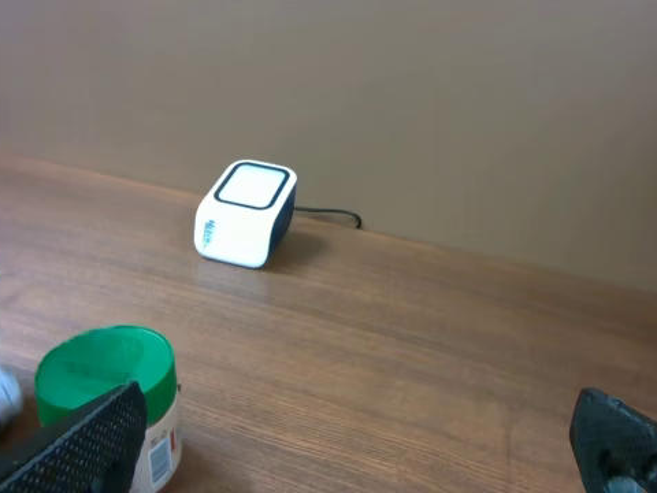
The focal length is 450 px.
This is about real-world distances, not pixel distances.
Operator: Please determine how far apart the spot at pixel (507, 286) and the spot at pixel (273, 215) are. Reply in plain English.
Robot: Roughly 29.9 cm in a straight line.
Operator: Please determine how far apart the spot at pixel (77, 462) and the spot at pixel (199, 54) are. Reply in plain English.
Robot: Roughly 62.5 cm in a straight line.
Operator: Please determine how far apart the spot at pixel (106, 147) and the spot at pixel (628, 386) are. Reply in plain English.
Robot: Roughly 75.9 cm in a straight line.
